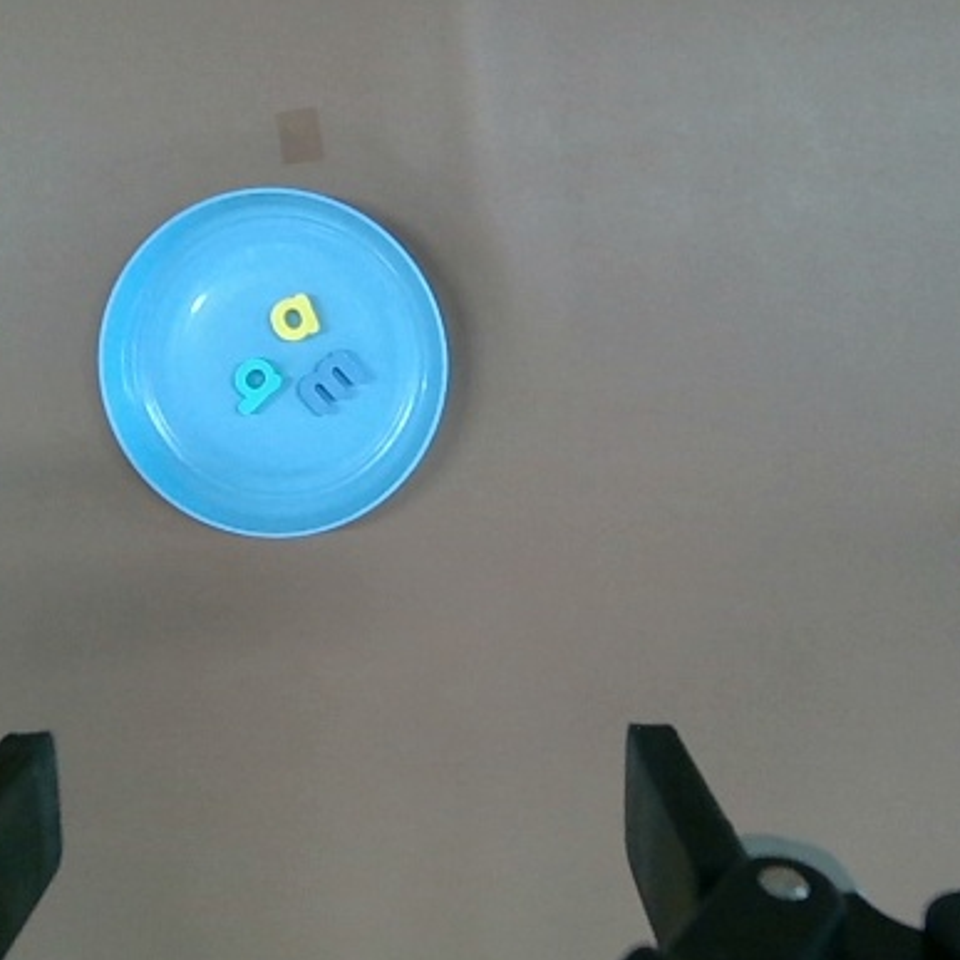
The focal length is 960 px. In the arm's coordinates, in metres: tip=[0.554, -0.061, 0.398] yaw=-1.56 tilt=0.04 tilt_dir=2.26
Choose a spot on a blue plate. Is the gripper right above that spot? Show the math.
Blue plate: at (276, 348)
Going straight down, the gripper lands at: (413, 412)
Offset right in the picture ≈ -0.080 m
Offset up in the picture ≈ 0.037 m
Picture right, in the arm's axes = (cos(yaw), sin(yaw)) = (cos(-1.56), sin(-1.56)) = (0.011, -1.000)
Picture up, in the arm's axes = (-sin(yaw), cos(yaw)) = (1.000, 0.011)
Move = offset right × picture right + offset up × picture up = -0.080 × (0.011, -1.000) + 0.037 × (1.000, 0.011) = (0.036, 0.080) m
Goal = tip + move = (0.554, -0.061) + (0.036, 0.080) = (0.590, 0.019) m
Length of the move = √(0.036² + 0.080²) = 0.088 m
Lined up (within 0.02 m)? 0.088 ≥ 0.02, so no
